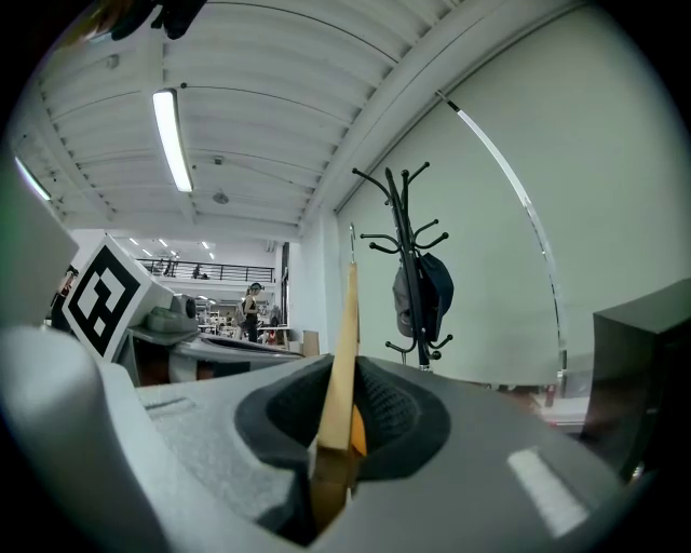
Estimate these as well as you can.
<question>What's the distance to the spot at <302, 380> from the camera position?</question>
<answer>0.07 m.</answer>
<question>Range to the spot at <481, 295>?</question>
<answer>0.66 m.</answer>
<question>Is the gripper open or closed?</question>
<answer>The gripper looks closed around a wooden hanger.</answer>
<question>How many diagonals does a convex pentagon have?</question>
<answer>A convex pentagon has five diagonals.</answer>
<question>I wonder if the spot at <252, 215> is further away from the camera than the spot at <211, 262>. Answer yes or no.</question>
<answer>No.</answer>
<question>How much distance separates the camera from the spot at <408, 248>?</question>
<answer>0.50 m.</answer>
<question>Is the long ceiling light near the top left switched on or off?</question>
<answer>Switched on</answer>
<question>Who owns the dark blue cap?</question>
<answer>The photo can't tell us that.</answer>
